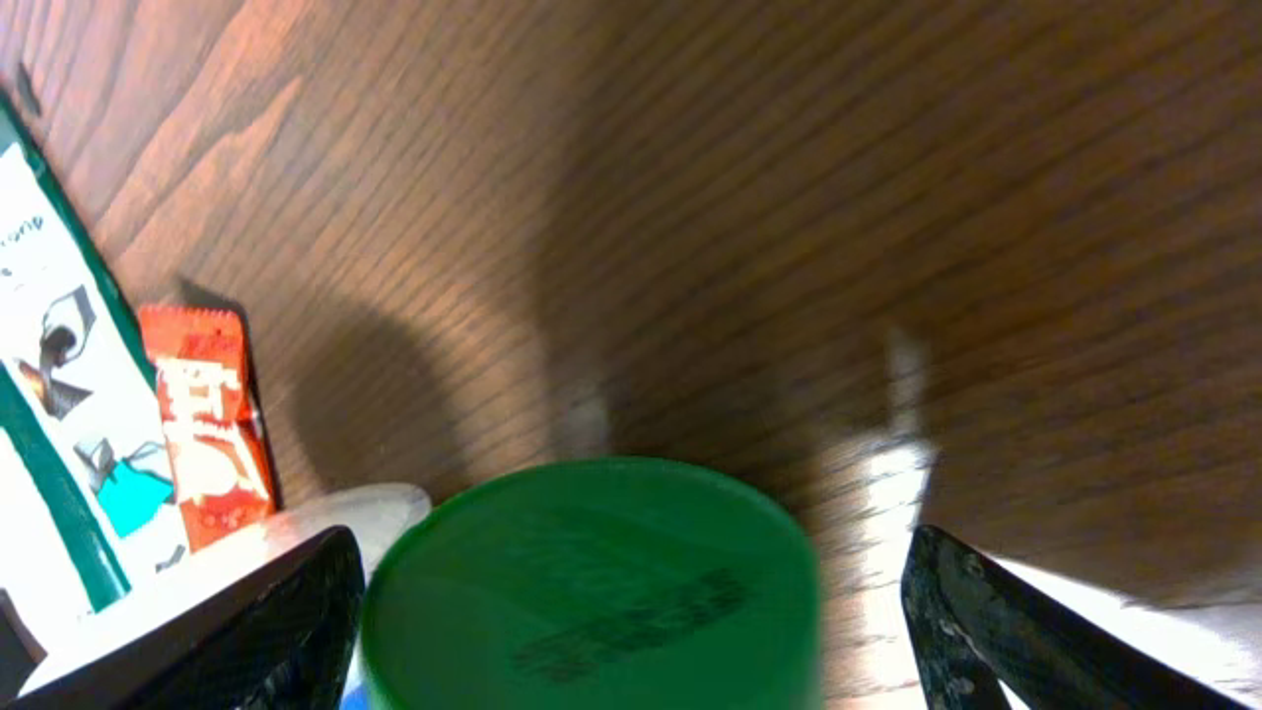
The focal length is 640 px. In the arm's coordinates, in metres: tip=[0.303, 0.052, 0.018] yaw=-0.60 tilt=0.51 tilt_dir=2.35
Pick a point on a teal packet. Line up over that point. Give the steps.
Teal packet: pixel (85, 444)
Where the gripper would land: (623, 587)
Gap right in the image ≈ -0.229 m
Gap up in the image ≈ -0.043 m (measured parallel to the ground, though from here the point appears above the landing spot)
Image right, in the arm's axes = (cos(yaw), sin(yaw)) = (cos(-0.60), sin(-0.60)) = (0.825, -0.565)
Image up, in the arm's axes = (-sin(yaw), cos(yaw)) = (0.565, 0.825)
Move = gap right × image right + gap up × image up = -0.229 × (0.825, -0.565) + (-0.043) × (0.565, 0.825) = (-0.213, 0.094) m
New position = tip + move = (0.303, 0.052) + (-0.213, 0.094) = (0.090, 0.146) m
Distance to move = √((-0.213)² + 0.094²) = 0.233 m
Lined up before moving (within 0.02 m)? 0.233 ≥ 0.02, so no
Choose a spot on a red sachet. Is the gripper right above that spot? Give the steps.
Red sachet: pixel (194, 336)
Where the gripper would land: (623, 587)
Gap right in the image ≈ -0.156 m
Gap up in the image ≈ 0.007 m
Image right, in the arm's axes = (cos(yaw), sin(yaw)) = (cos(-0.60), sin(-0.60)) = (0.825, -0.565)
Image up, in the arm's axes = (-sin(yaw), cos(yaw)) = (0.565, 0.825)
Move = gap right × image right + gap up × image up = -0.156 × (0.825, -0.565) + 0.007 × (0.565, 0.825) = (-0.125, 0.094) m
New position = tip + move = (0.303, 0.052) + (-0.125, 0.094) = (0.178, 0.146) m
Distance to move = √((-0.125)² + 0.094²) = 0.156 m
Lined up (within 0.02 m)? 0.156 ≥ 0.02, so no
